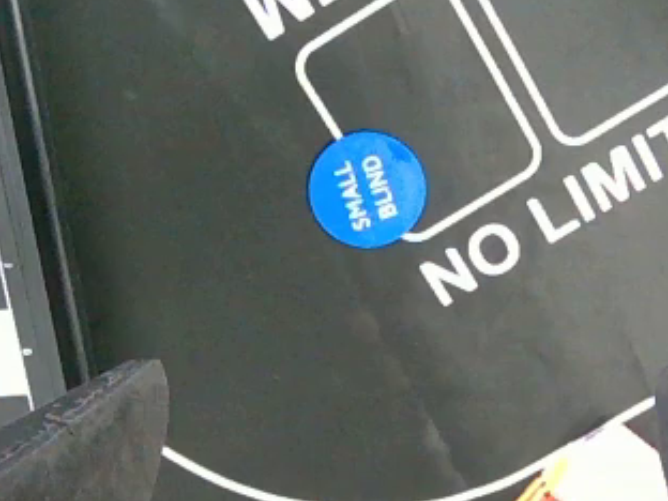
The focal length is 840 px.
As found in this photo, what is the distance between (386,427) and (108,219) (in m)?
0.154

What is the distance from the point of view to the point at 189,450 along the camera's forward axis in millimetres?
392

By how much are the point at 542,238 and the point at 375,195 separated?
76 mm

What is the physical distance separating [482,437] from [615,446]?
0.061 m

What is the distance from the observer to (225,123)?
35.2 cm

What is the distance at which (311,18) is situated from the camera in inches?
13.41

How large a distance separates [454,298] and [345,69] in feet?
0.359

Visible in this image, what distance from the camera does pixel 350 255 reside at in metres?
0.366

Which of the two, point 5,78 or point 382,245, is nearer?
point 5,78

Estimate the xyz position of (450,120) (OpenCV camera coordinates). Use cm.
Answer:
(4.9, -5.4, 35.0)

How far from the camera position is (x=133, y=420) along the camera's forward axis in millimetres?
136

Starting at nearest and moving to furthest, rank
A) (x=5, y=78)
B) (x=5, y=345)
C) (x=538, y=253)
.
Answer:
1. (x=5, y=78)
2. (x=5, y=345)
3. (x=538, y=253)

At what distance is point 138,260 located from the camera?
36.8 cm

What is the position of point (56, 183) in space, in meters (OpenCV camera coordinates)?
(-0.113, -0.027, 0.358)

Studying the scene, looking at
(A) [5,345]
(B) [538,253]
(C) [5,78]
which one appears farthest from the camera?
(B) [538,253]

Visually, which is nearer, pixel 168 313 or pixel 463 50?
pixel 463 50

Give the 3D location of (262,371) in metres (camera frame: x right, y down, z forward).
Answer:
(-0.032, 0.055, 0.381)

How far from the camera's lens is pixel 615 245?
36.1 cm

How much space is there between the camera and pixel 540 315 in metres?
0.371

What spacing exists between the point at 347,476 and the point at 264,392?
58 millimetres

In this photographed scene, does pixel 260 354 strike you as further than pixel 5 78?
Yes

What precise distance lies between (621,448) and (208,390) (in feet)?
0.622

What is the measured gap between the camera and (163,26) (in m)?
0.343
